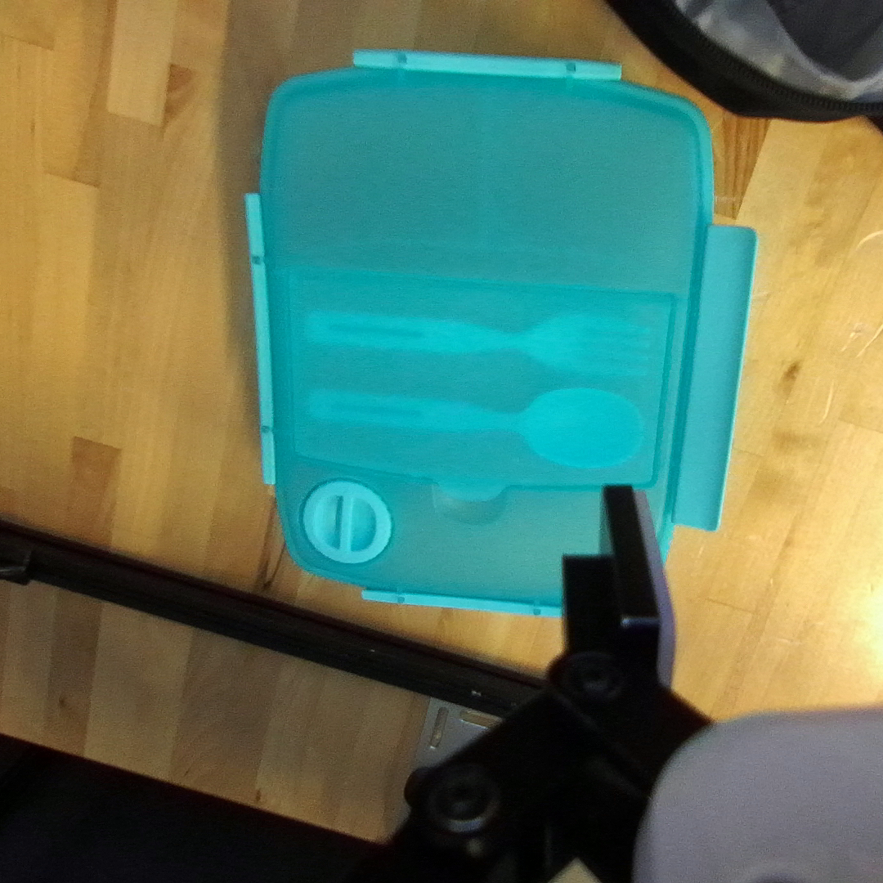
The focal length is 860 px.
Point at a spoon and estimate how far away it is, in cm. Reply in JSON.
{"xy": [584, 425], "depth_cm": 37.0}
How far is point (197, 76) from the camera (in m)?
0.413
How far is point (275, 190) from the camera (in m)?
0.347
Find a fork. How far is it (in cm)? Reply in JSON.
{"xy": [486, 334], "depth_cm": 36.1}
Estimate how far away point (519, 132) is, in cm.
33.5
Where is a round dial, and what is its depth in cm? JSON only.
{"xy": [348, 523], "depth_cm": 39.6}
